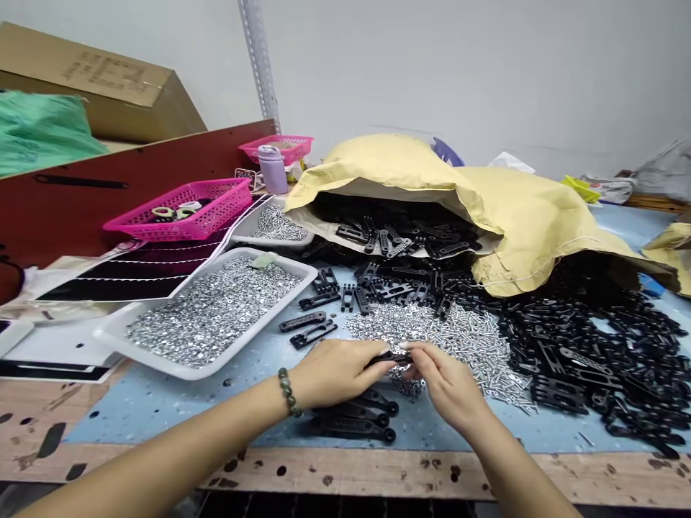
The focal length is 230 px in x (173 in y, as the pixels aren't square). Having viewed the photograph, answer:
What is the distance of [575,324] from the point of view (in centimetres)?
36.6

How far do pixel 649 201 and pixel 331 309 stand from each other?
7.660 feet

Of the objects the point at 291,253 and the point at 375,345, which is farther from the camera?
the point at 291,253

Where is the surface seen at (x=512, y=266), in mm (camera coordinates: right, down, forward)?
(344, 21, 420)

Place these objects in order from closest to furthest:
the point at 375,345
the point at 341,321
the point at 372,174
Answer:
the point at 375,345
the point at 341,321
the point at 372,174

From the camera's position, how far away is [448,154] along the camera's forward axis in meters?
1.127

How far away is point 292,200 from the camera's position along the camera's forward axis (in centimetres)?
41.5

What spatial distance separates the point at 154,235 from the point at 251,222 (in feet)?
0.614

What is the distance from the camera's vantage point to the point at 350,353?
249 millimetres

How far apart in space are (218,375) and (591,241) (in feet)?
2.018

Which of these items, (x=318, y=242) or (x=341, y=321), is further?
(x=318, y=242)

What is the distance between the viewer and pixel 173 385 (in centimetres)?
32.7

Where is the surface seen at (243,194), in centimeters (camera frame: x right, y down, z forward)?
(-23.9, -20.4, 58.8)

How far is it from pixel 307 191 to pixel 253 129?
2.094 ft

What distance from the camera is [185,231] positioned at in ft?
1.543

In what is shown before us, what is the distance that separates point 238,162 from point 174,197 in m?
0.344

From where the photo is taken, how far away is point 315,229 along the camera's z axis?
44.3 cm

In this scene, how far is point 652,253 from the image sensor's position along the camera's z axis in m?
0.610

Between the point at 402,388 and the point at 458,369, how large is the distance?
0.119m

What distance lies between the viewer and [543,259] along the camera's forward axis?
40.1 cm

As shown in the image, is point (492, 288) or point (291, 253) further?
point (291, 253)

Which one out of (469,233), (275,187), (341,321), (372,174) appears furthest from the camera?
(275,187)

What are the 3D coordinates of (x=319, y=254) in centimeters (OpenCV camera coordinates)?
(-5.5, -1.3, 51.6)
